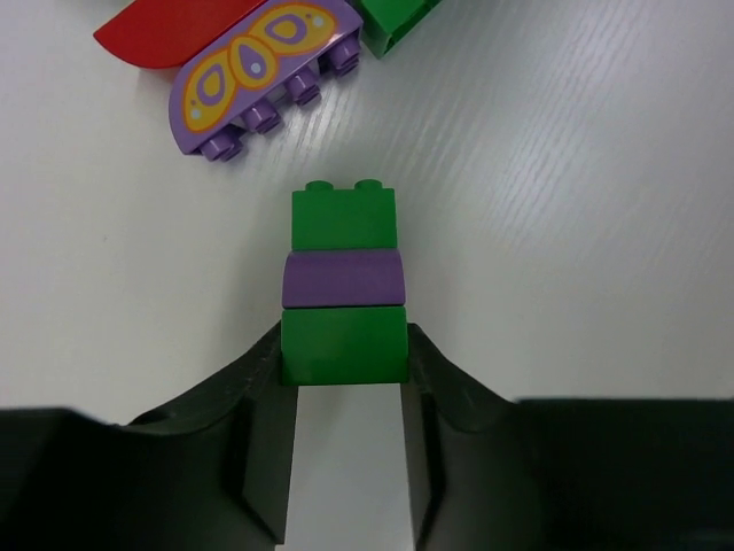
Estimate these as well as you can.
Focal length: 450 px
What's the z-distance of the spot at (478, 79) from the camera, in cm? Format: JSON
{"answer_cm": 15.8}

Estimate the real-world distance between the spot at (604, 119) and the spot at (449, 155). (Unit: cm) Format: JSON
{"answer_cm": 6.0}

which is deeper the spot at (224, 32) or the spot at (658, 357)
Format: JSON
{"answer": "spot at (658, 357)"}

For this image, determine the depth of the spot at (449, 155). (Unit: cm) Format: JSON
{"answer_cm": 16.3}

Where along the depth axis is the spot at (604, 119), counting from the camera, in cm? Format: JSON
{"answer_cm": 16.5}

